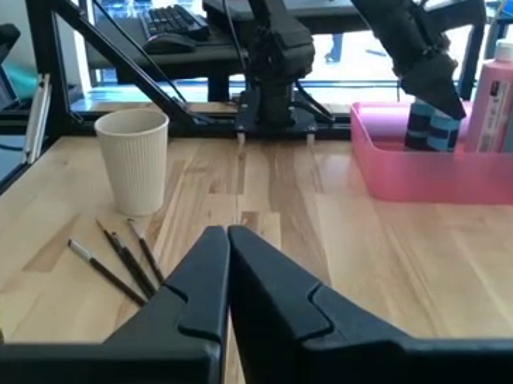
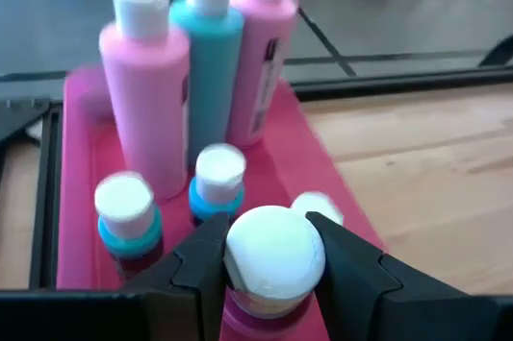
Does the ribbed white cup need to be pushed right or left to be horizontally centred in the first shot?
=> Right.
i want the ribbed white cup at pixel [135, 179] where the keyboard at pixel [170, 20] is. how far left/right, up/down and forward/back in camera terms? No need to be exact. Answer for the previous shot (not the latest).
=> Right 8 mm, up 401 mm and forward 712 mm.
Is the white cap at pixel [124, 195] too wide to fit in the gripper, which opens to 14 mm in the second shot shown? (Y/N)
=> Y.
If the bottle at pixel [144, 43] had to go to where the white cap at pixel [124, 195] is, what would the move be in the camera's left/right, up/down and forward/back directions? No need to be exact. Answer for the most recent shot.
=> Left 6 mm, down 80 mm and back 12 mm.
